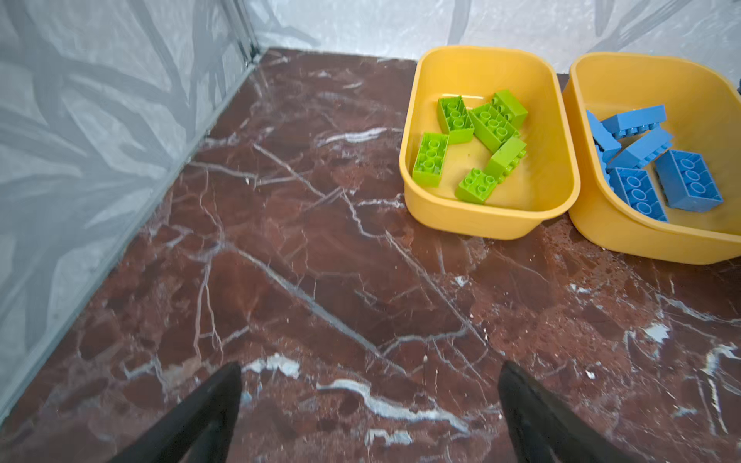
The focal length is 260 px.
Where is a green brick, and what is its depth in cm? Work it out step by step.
Pixel: (474, 188)
Endpoints: (463, 179), (488, 196)
Apparent span = √((488 - 463)² + (196 - 179)²) = 30 px
Real span ≈ 3.2 cm
Distance from the camera = focal length · real span / apparent span = 260 · 3.2 / 30 = 27.7 cm
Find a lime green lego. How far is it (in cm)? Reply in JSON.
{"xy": [454, 118], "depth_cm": 33.9}
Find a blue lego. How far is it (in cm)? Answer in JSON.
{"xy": [631, 185], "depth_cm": 27.6}
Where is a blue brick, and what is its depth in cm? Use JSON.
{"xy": [647, 148], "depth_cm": 28.6}
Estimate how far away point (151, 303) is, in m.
0.27
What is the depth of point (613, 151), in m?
0.29
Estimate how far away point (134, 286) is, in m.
0.28
